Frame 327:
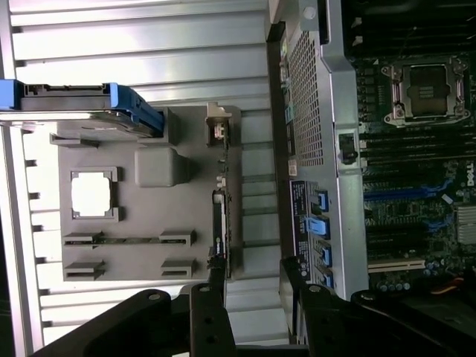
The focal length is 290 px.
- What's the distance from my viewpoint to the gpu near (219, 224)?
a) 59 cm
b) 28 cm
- b) 28 cm
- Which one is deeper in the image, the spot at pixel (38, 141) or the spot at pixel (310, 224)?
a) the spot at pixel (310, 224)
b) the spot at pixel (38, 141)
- b) the spot at pixel (38, 141)
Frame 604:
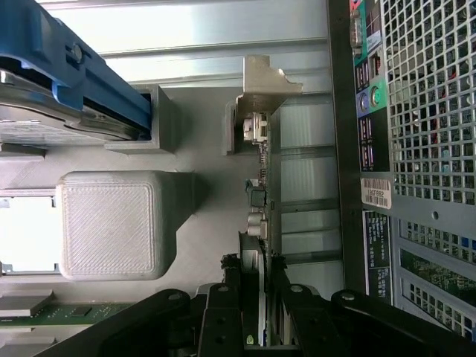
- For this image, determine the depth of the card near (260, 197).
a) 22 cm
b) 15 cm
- b) 15 cm
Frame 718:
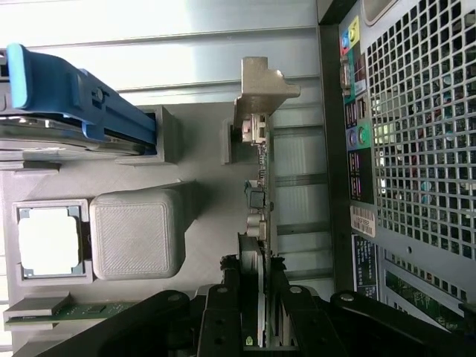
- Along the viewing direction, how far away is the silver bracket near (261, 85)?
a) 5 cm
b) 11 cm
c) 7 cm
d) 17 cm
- b) 11 cm
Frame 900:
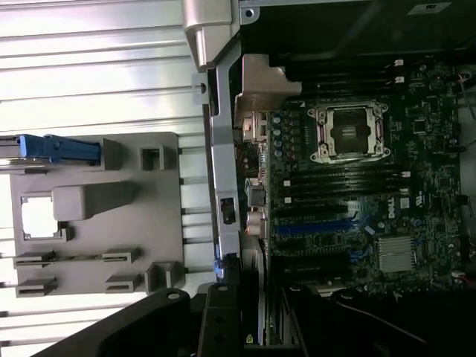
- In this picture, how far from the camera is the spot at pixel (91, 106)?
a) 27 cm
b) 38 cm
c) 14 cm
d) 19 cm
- b) 38 cm
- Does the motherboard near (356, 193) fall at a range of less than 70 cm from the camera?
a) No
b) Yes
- b) Yes
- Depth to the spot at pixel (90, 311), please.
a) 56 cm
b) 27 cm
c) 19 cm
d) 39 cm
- d) 39 cm
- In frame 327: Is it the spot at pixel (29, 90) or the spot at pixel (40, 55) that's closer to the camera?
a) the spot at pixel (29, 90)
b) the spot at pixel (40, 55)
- a) the spot at pixel (29, 90)
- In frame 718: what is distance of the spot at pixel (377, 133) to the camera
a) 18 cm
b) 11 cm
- a) 18 cm
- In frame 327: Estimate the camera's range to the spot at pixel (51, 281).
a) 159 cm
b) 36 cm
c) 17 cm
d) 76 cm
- b) 36 cm
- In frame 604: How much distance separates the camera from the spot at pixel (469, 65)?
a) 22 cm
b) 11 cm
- b) 11 cm
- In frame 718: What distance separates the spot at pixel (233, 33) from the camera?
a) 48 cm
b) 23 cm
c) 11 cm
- b) 23 cm
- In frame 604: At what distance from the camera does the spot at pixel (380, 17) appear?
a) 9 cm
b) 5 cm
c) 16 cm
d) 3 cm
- c) 16 cm
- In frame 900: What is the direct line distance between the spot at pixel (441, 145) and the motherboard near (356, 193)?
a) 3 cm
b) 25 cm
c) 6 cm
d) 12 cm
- d) 12 cm
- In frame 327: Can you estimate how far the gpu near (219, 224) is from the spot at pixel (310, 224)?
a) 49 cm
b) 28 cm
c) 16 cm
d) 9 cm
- d) 9 cm
